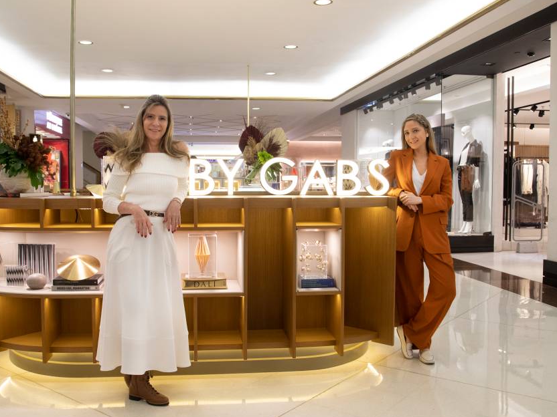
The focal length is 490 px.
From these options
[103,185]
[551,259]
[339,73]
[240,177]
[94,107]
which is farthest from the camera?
[94,107]

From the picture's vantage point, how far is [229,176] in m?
3.26

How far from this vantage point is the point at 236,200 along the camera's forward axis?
10.2 ft

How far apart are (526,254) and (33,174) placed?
8.53 metres

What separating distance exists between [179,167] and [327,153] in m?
21.9

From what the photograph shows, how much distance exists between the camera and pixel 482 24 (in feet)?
20.5

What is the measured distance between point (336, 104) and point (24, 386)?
10.3m

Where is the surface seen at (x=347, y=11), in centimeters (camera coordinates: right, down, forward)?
(90, -256, 634)

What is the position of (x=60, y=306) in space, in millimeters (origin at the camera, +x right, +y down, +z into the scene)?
(-1515, 682, 3346)

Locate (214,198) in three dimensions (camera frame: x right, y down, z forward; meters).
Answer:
(-0.41, -0.07, 3.10)

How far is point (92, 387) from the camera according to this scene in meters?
2.93

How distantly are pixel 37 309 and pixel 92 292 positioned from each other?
2.36 ft

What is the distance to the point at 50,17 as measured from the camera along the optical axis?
6424mm

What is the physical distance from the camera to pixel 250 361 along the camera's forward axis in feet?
10.5

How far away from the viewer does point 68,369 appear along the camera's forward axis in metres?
3.04

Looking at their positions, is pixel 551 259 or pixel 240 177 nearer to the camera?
pixel 240 177

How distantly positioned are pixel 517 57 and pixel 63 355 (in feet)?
25.3

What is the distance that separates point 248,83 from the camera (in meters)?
10.2

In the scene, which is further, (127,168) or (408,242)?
(408,242)

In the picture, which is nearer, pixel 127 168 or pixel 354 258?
pixel 127 168

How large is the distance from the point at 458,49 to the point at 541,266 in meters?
3.60

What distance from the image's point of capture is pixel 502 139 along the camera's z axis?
367 inches

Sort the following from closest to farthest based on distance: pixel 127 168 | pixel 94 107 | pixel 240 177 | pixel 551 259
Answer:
pixel 127 168 < pixel 240 177 < pixel 551 259 < pixel 94 107
